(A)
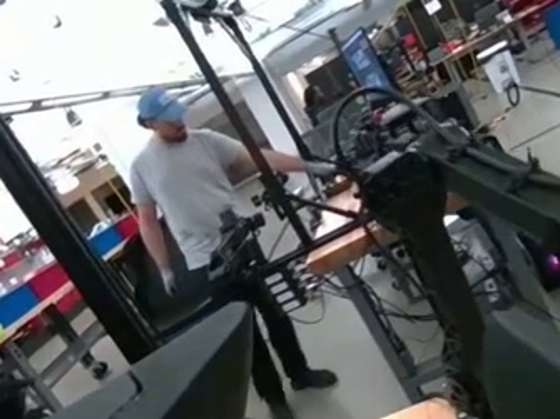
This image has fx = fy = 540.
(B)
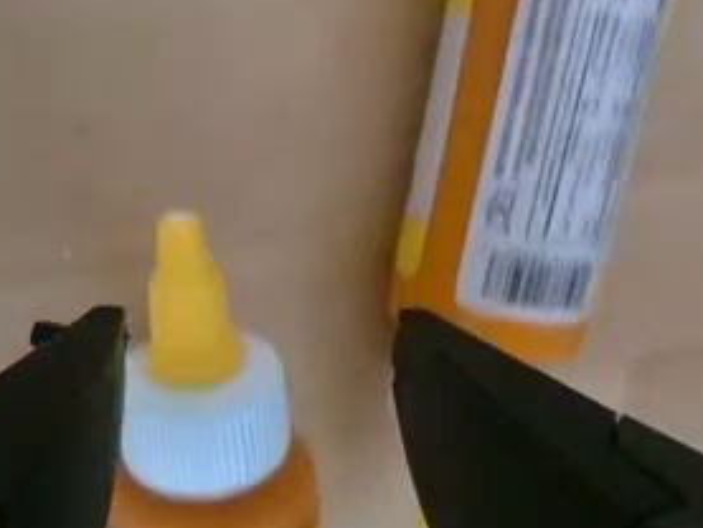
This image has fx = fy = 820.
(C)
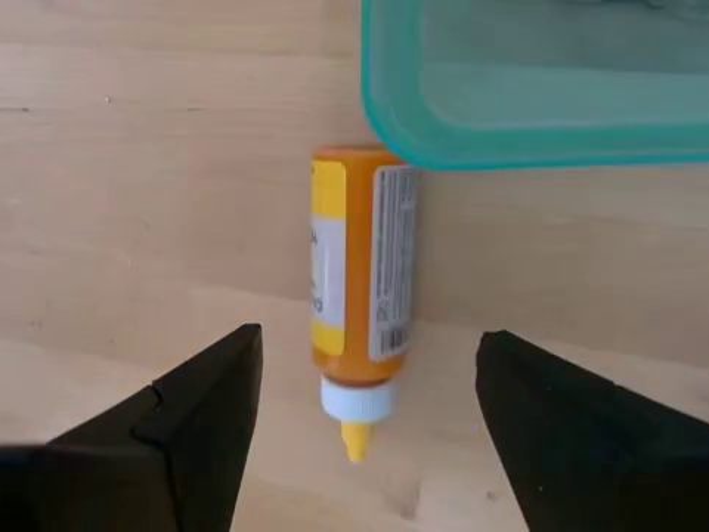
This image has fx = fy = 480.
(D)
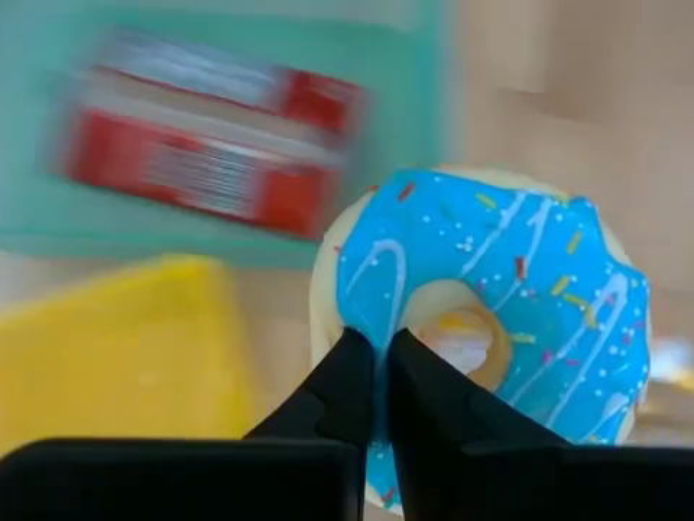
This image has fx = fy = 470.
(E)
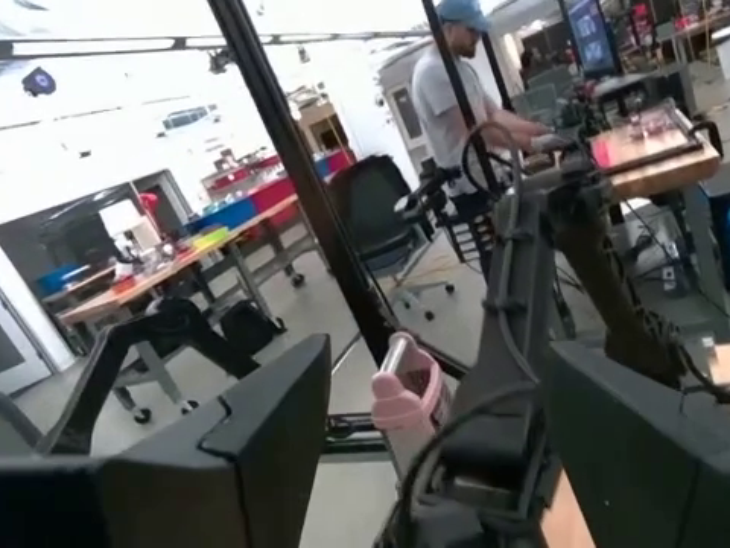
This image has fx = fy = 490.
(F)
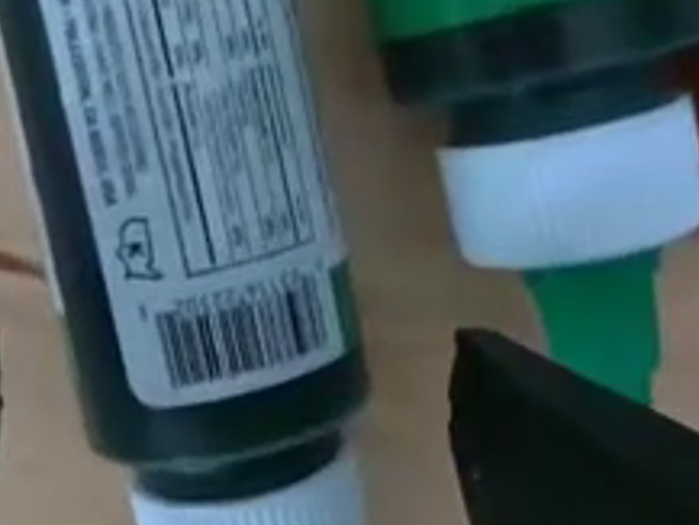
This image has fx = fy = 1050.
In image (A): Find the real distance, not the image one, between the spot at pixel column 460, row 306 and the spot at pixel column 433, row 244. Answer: 8 cm
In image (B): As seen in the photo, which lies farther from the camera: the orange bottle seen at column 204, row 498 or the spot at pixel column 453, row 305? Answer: the spot at pixel column 453, row 305
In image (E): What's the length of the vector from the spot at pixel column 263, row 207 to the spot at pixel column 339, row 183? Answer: 91 cm
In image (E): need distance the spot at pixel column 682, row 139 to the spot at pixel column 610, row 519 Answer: 214 cm
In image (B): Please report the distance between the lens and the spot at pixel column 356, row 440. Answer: 18 cm
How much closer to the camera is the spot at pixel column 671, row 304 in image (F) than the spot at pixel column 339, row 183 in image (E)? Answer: 340 cm
